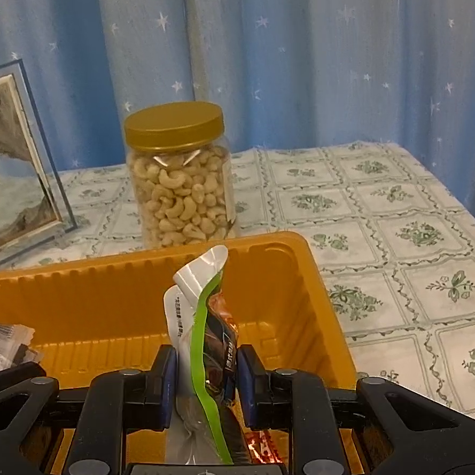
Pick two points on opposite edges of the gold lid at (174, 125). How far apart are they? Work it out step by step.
Physical span ~ 8.9 cm
Endpoints: (124, 130), (223, 122)
Span in the image = sqrt((223 - 124)**2 + (130 - 122)**2) = 99 px
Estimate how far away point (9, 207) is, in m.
0.413
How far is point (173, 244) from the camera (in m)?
0.387
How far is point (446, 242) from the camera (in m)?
0.359
